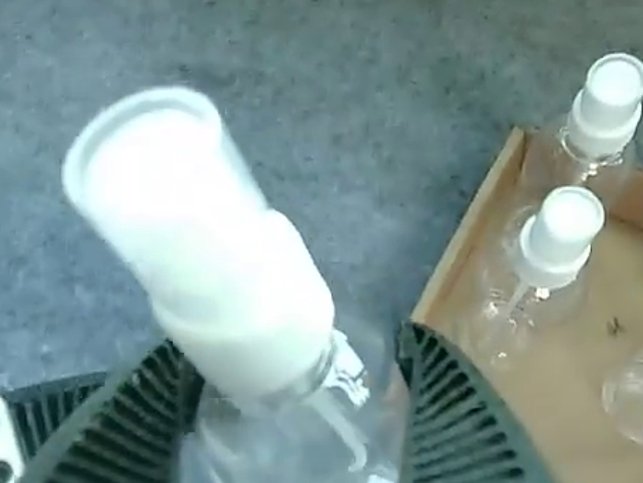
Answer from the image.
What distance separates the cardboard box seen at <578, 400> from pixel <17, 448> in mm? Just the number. 244
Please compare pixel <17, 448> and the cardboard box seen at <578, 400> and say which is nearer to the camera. pixel <17, 448>
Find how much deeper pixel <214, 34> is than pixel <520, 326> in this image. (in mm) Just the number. 90
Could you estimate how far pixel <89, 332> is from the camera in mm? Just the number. 330
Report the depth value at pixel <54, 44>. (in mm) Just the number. 410
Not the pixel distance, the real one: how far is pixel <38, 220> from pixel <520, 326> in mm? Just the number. 264
